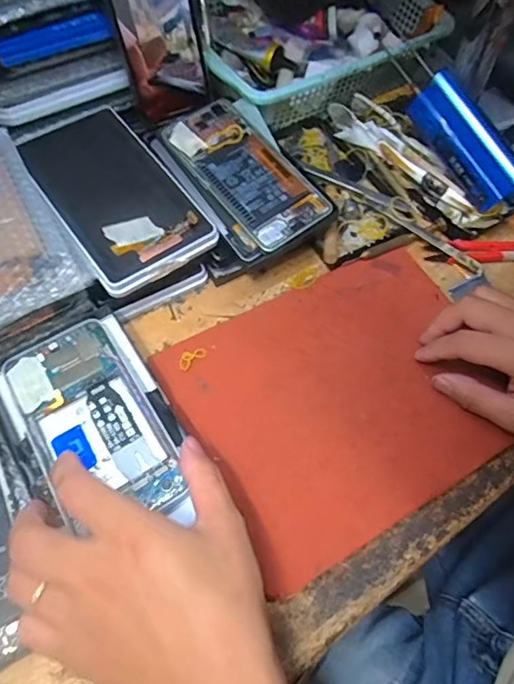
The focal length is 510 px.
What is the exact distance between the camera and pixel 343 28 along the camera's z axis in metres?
0.545

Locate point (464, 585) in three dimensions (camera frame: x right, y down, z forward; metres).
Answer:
(0.199, 0.233, 0.484)

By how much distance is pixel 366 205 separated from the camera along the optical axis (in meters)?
0.470

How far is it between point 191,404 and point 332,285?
0.160m

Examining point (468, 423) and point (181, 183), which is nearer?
point (468, 423)

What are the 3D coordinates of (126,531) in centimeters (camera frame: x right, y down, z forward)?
(-6.7, 9.8, 27.1)

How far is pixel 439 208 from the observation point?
0.481 meters

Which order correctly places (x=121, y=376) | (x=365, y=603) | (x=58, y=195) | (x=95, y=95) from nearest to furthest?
(x=365, y=603) → (x=121, y=376) → (x=58, y=195) → (x=95, y=95)

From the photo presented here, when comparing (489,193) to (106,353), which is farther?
(489,193)

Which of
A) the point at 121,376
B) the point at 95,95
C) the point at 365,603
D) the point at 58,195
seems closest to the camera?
the point at 365,603

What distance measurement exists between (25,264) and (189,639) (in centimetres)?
25.5

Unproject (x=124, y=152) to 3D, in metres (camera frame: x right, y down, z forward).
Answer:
(-0.114, -0.165, 0.440)

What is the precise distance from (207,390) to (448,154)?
1.034ft

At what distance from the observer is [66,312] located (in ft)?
1.306

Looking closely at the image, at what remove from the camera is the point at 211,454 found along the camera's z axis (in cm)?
37.4

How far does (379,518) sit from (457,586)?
20.8cm

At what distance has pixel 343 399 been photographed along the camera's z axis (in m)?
0.388

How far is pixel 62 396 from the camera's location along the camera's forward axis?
0.362 metres

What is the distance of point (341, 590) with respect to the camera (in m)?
0.333

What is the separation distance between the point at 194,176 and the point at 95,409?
21.3 centimetres

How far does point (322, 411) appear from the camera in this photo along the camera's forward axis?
38.3 centimetres

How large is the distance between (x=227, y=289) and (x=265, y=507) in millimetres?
186
